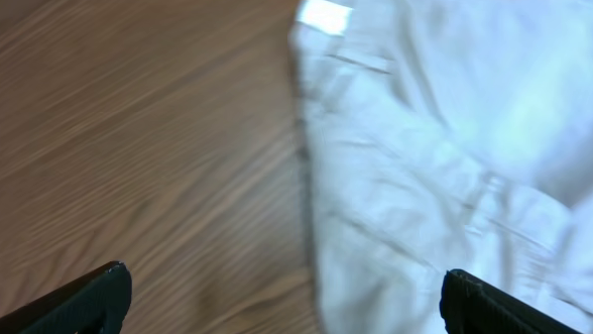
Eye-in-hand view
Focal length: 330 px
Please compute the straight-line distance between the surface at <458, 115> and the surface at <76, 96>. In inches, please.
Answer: 14.5 inches
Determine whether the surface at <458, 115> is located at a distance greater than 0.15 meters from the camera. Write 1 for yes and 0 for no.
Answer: 1
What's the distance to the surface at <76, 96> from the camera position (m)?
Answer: 0.314 meters
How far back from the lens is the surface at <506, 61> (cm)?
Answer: 32.0 centimeters
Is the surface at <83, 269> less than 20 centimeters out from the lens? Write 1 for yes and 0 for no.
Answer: 0
